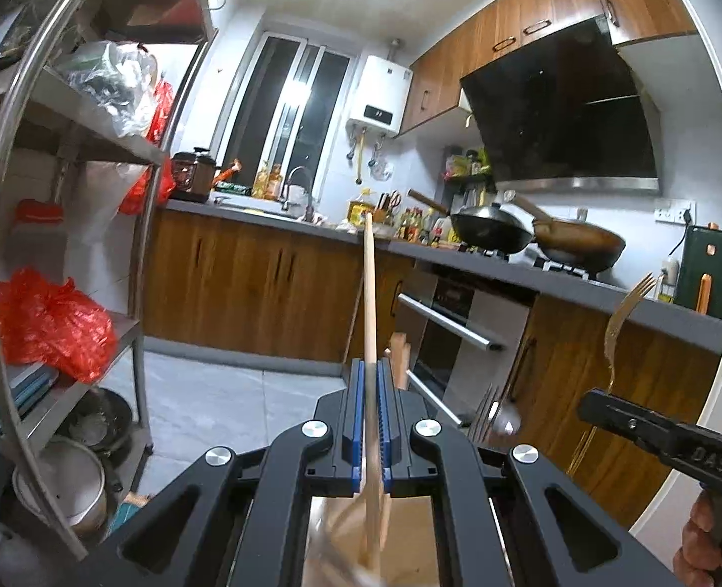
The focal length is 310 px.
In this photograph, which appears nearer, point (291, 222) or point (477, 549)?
point (477, 549)

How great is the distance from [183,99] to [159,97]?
0.600 m

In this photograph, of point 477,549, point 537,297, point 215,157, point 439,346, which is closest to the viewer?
point 477,549

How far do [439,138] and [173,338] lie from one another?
1913mm

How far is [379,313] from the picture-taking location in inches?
52.29

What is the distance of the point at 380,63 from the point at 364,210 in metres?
1.075

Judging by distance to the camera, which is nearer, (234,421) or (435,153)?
(234,421)

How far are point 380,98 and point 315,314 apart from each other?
1.457m

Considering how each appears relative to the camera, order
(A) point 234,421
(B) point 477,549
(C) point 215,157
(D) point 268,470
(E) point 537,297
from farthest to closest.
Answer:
1. (C) point 215,157
2. (A) point 234,421
3. (E) point 537,297
4. (D) point 268,470
5. (B) point 477,549

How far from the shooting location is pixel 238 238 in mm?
1358

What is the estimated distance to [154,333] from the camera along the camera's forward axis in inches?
51.95

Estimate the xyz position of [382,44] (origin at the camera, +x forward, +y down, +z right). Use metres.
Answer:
(1.781, -1.880, 0.147)

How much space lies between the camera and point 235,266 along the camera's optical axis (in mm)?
1383

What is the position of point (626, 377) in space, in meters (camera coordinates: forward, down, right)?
(0.346, 0.135, 0.427)

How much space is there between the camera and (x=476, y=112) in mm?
1237

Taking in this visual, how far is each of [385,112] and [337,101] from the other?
1.430ft

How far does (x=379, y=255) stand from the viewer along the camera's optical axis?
1.434 m

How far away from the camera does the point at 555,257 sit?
77.1cm

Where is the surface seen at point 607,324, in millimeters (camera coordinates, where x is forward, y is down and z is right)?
(404, 53, 421)

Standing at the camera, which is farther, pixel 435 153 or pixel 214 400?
pixel 435 153

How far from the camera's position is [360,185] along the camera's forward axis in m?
2.004

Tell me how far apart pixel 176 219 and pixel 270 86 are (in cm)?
128.1

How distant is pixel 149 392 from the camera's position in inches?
40.72
